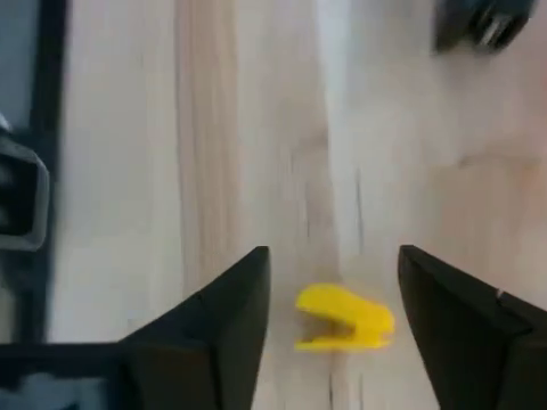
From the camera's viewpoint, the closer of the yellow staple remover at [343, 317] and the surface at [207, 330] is the surface at [207, 330].
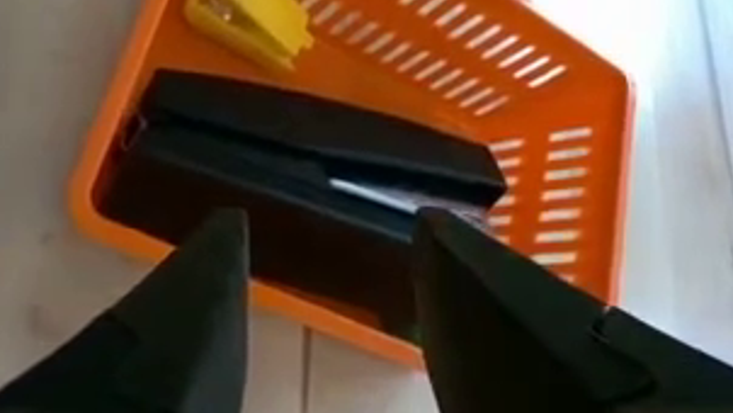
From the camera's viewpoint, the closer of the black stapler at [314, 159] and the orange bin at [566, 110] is the black stapler.
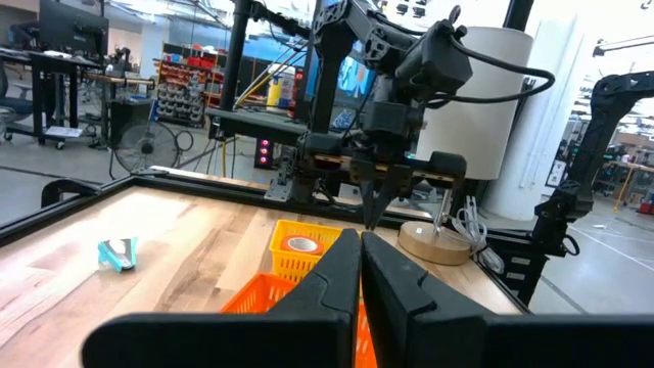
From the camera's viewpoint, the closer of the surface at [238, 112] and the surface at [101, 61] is the surface at [238, 112].
